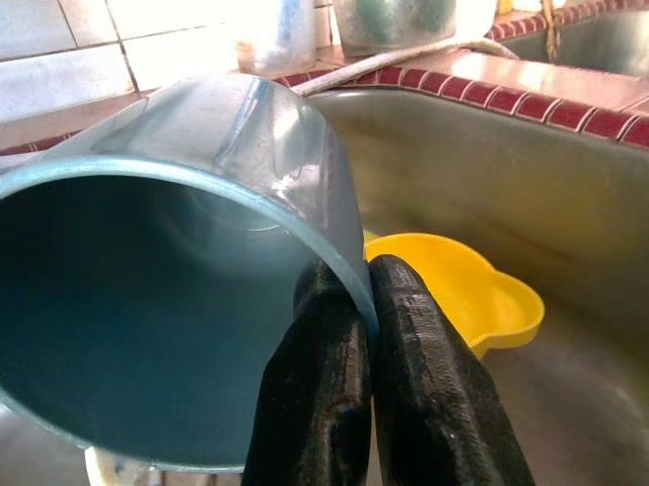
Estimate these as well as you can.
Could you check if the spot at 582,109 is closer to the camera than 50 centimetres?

yes

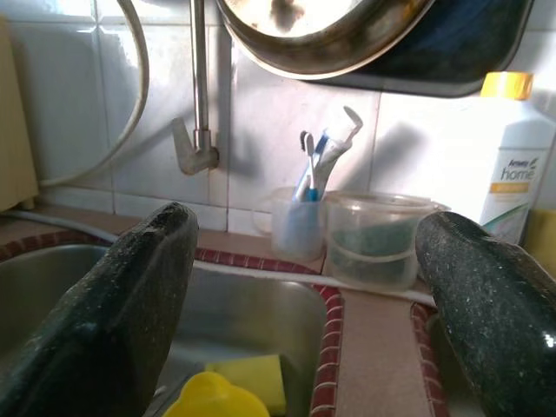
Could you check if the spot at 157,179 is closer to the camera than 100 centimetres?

yes

